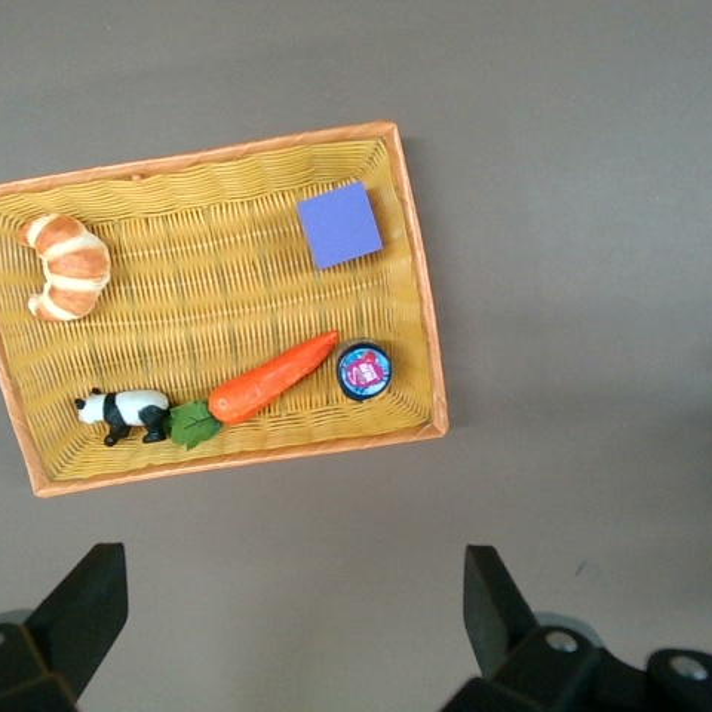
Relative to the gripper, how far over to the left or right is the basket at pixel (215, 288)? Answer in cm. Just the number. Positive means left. 10.4
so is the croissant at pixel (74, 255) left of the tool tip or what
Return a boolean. true
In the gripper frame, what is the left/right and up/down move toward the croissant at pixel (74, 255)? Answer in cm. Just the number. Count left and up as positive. (22.0, 12.6)
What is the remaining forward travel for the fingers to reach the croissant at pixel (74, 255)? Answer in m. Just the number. 0.360
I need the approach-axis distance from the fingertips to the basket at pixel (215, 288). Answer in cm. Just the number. 41.0
